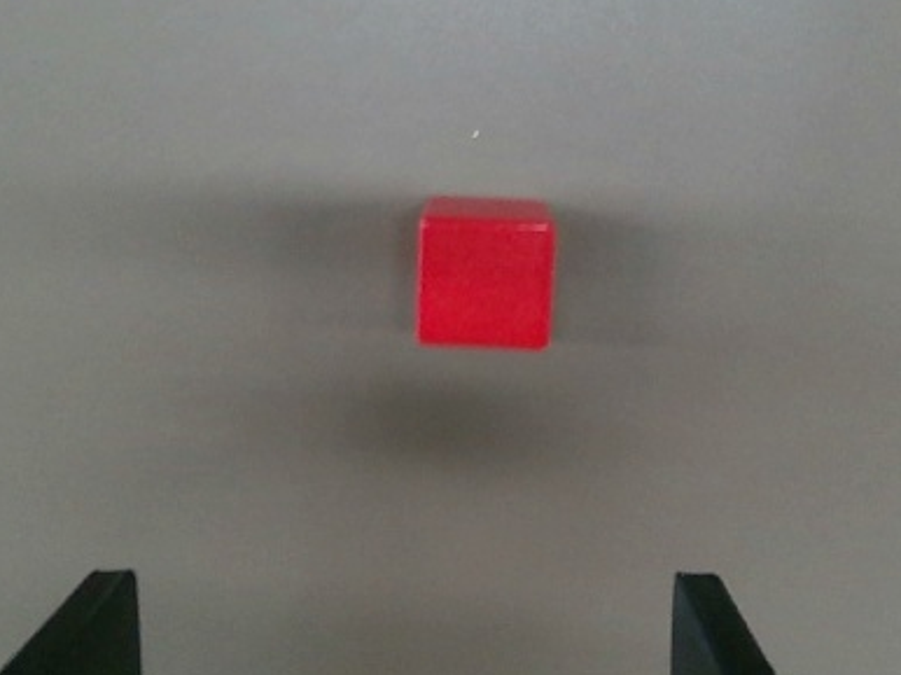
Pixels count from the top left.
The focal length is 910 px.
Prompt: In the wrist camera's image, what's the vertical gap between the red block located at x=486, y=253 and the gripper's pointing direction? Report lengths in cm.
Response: Move 4.7 cm up.

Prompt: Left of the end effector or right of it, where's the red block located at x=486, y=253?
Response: Right, as far as I can tell.

